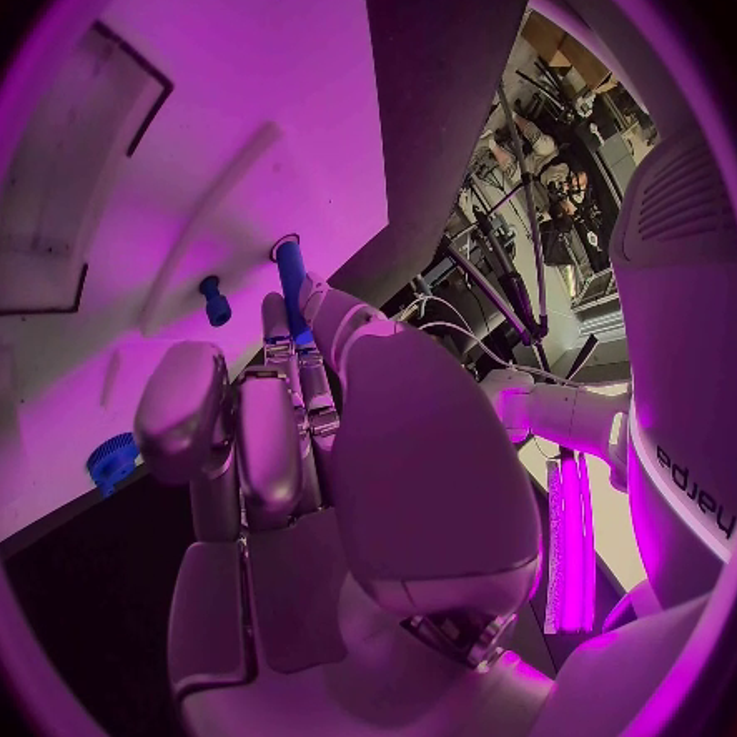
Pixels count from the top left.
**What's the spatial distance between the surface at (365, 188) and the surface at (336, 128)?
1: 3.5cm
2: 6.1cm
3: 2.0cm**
2

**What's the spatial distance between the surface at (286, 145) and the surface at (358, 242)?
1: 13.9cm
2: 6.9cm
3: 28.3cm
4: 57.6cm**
1

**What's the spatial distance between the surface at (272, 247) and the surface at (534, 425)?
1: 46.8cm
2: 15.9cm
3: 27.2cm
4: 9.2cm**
1

